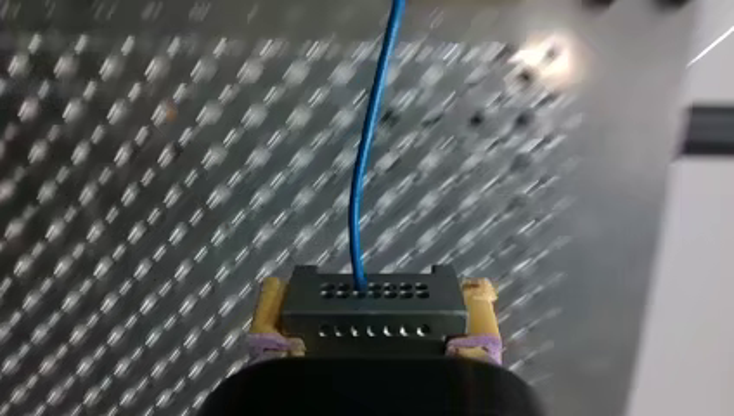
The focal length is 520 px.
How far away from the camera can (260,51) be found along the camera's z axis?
21.9 cm

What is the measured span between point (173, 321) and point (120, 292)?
2.9 centimetres

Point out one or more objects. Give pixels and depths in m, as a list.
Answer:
- connector (373, 321): 0.110 m

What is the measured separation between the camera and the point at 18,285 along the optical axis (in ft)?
0.84

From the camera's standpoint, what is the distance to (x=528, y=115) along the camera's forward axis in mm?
228

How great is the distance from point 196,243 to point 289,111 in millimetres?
77

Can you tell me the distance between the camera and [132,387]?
0.901ft

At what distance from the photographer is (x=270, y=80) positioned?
0.730 ft

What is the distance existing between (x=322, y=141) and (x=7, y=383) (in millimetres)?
214

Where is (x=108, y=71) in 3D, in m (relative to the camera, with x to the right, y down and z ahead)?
(-0.110, -0.063, 0.220)

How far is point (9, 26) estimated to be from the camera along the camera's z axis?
214 millimetres

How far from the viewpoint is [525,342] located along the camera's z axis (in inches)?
10.34

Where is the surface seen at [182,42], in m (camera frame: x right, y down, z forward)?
(-0.077, -0.075, 0.217)

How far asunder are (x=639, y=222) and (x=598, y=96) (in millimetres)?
63

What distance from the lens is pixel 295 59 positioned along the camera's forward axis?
8.66 inches
